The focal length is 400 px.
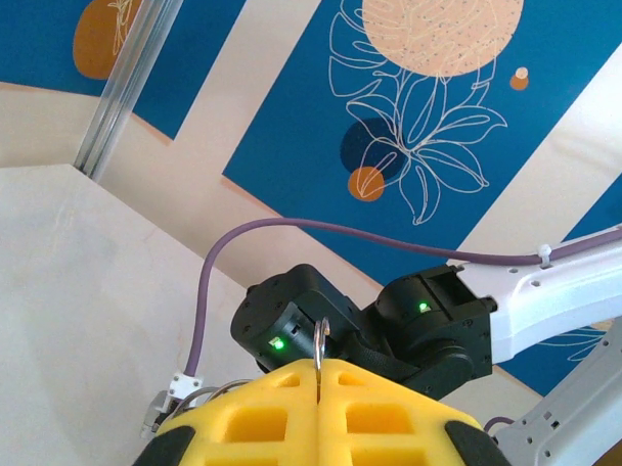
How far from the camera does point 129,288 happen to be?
0.534 meters

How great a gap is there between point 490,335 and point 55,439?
34.9 centimetres

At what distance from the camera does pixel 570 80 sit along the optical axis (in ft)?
1.968

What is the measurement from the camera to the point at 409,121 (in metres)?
0.658

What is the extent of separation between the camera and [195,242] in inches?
30.62

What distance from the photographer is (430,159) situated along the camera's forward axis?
66.4cm

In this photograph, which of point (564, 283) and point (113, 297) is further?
point (113, 297)

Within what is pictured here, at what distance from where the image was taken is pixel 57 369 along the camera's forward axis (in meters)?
0.380

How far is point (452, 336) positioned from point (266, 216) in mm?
516

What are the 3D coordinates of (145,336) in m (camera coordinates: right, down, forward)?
(-0.197, 0.124, 0.479)

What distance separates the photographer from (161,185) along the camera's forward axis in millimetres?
769

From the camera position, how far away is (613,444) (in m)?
0.355

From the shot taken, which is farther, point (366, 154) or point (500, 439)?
point (366, 154)

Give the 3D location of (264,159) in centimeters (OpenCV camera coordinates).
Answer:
(-8.3, -13.1, 71.9)

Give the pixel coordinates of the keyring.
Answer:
(319, 341)

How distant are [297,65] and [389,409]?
0.682 meters

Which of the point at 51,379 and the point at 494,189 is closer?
the point at 51,379

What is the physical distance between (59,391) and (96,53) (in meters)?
0.534
